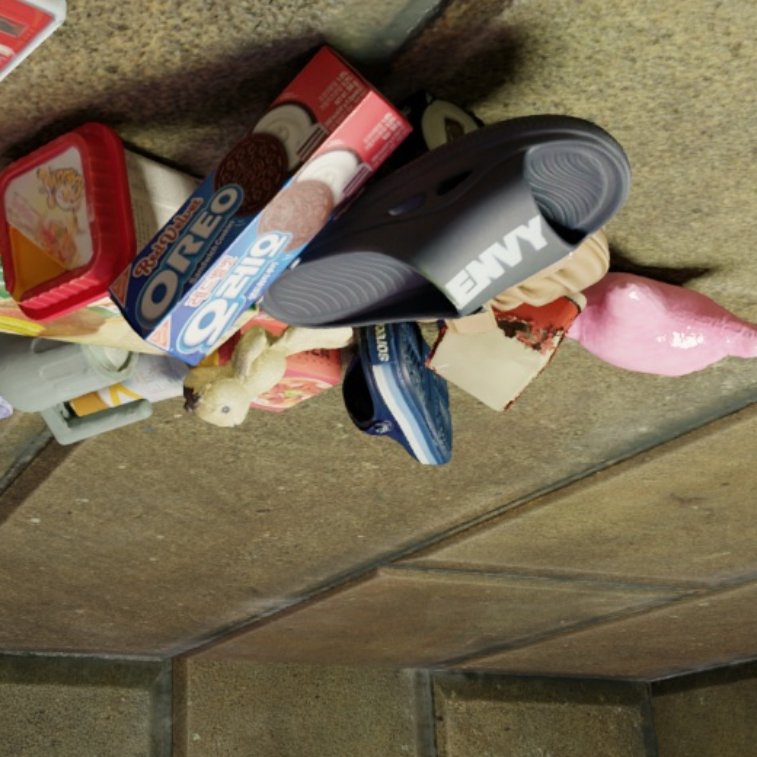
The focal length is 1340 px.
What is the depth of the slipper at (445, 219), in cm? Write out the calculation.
Edge pixels: (294, 326), (610, 134)
Physical size across the view ≈ 23.0 cm
Apparent size = √((610 - 294)² + (326 - 134)²) = 370 px
Distance = focal length · physical size / apparent size = 1340 · 23.0 / 370 = 83.3 cm
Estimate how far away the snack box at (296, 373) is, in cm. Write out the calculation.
Edge pixels: (220, 360), (348, 360)
Physical size across the view ≈ 11.7 cm
Apparent size = 348 - 220 = 128 px
Distance = focal length · physical size / apparent size = 1340 · 11.7 / 128 = 122.5 cm
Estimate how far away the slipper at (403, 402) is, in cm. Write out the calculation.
Edge pixels: (416, 323), (416, 460)
Physical size across the view ≈ 12.5 cm
Apparent size = 460 - 323 = 137 px
Distance = focal length · physical size / apparent size = 1340 · 12.5 / 137 = 122.3 cm
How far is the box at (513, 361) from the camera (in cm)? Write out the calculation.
Edge pixels: (564, 297), (493, 410)
Physical size across the view ≈ 10.9 cm
Apparent size = √((564 - 493)² + (410 - 297)²) = 133 px
Distance = focal length · physical size / apparent size = 1340 · 10.9 / 133 = 109.8 cm
